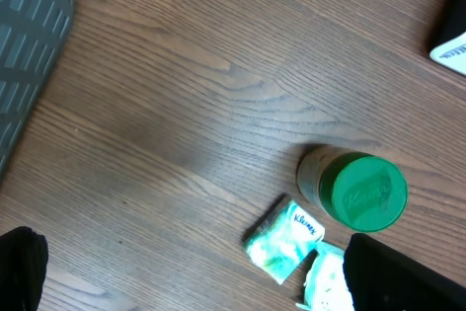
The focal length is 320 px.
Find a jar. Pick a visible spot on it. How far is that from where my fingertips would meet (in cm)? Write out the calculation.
Where the fingertips would meet: pixel (188, 247), depth ≈ 9.5 cm
Jar: pixel (351, 183), depth ≈ 26.5 cm
Forward = object depth − fingertip depth = 26.5 − 9.5 = 17.0 cm
Right of the fingertips ≈ 13.4 cm
Down from the fingertips ≈ 0.7 cm
Straight-line distance = √(forward² + right² + down²) = √(17.0² + 13.4² + 0.7²) = 21.7 cm
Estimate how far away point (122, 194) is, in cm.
34.7
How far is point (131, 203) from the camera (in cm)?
34.7
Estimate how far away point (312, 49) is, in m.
0.34
